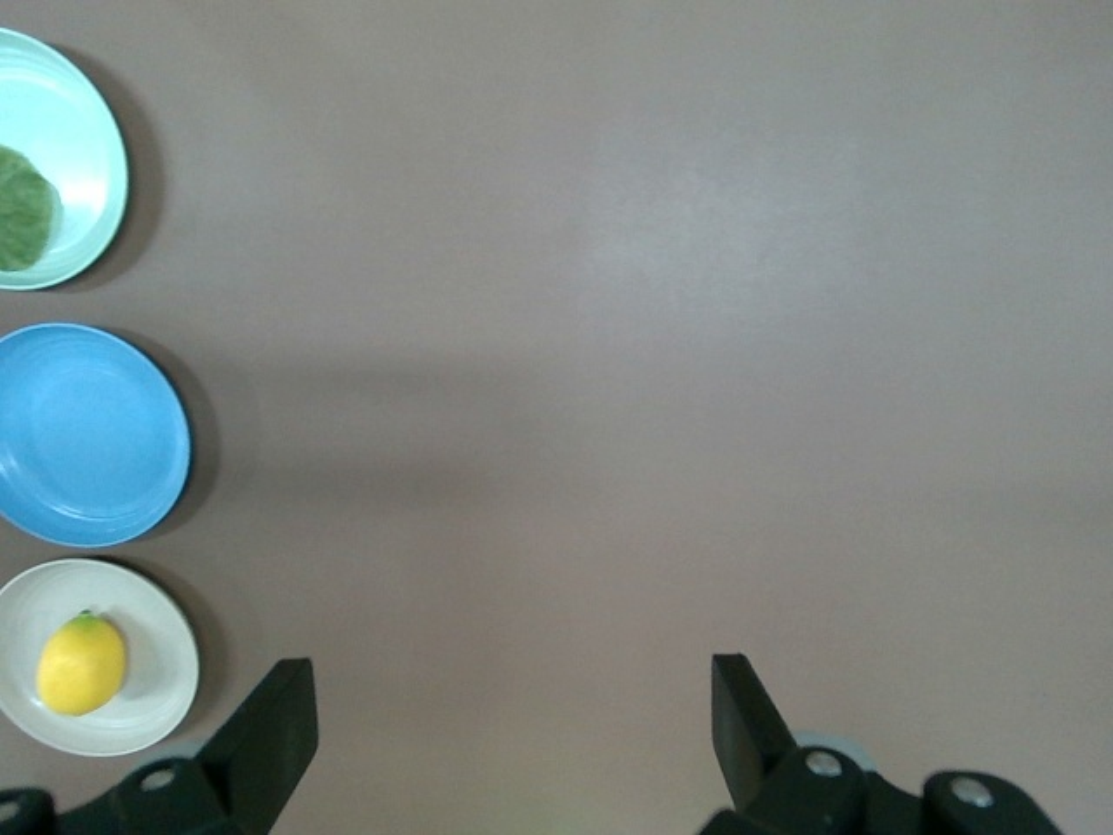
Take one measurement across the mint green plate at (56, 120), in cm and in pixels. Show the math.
Actual size ~ 17.5 cm
Opposite edges: (64, 58), (64, 280)
Apparent size = 280 - 58 = 222 px
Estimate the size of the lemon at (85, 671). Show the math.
Actual size ~ 7.3 cm
Opposite edges: (51, 637), (110, 696)
Apparent size = sqrt((110 - 51)**2 + (696 - 637)**2) = 83 px
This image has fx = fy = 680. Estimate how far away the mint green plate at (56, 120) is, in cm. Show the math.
Distance from the camera = focal length * actual size / apparent size = 680 * 17.5 / 222 = 53.6 cm
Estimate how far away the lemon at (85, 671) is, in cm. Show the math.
Distance from the camera = focal length * actual size / apparent size = 680 * 7.3 / 83 = 59.8 cm
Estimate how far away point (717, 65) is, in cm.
53.8
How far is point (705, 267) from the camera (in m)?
0.57
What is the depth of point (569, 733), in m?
0.65
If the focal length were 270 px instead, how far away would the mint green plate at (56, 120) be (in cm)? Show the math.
Distance from the camera = focal length * actual size / apparent size = 270 * 17.5 / 222 = 21.3 cm
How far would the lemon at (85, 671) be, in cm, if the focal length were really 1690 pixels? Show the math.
Distance from the camera = focal length * actual size / apparent size = 1690 * 7.3 / 83 = 148.6 cm
